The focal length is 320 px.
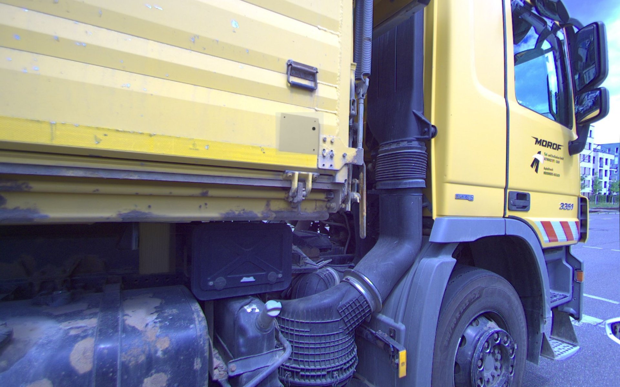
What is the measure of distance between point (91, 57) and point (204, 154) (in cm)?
50

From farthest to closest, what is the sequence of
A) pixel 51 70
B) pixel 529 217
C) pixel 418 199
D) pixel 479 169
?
pixel 529 217 > pixel 418 199 > pixel 479 169 > pixel 51 70

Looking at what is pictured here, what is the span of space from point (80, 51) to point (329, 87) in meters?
0.89

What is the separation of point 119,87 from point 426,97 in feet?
4.38

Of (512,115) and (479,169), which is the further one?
(512,115)

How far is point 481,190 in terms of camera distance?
5.70ft

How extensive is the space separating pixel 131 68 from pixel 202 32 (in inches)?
15.0

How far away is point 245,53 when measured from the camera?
44.6 inches

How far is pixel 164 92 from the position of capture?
1269mm

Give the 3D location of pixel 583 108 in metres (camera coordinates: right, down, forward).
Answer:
(1.89, -0.58, 2.21)

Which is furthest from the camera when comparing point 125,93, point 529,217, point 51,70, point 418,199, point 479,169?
point 529,217

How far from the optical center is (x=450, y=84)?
5.12ft

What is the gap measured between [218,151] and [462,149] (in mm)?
1293

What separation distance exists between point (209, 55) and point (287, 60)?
28cm

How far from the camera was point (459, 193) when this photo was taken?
5.41 feet

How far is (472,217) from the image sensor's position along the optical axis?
5.71 ft

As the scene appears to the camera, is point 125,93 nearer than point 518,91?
Yes

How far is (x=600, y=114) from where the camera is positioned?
212 cm

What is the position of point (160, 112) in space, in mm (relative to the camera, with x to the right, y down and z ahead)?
(-611, -322, 1279)

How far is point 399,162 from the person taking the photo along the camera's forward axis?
5.21 feet

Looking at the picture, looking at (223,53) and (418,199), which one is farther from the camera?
(418,199)

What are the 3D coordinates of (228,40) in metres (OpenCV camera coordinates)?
(-0.28, -0.50, 1.06)

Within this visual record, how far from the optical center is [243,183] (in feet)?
3.62
